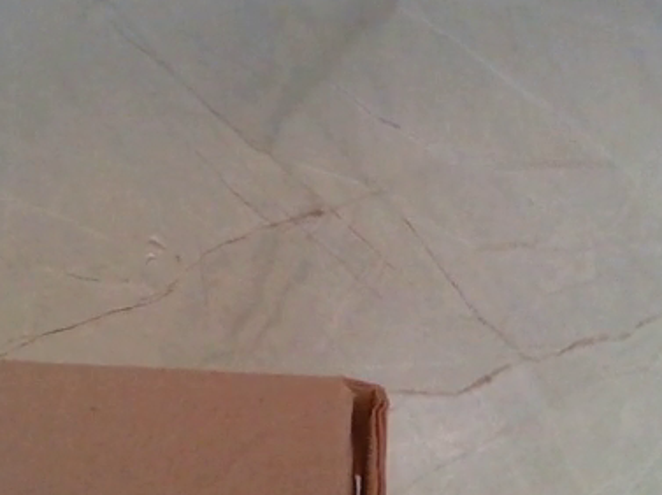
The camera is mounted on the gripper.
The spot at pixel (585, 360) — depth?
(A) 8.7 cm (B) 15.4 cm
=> B
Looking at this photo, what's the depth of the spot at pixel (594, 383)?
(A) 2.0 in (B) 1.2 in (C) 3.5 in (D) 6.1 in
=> D
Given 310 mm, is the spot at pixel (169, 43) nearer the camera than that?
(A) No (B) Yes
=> B
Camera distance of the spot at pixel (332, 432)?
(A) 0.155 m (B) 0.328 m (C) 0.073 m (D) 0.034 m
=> C
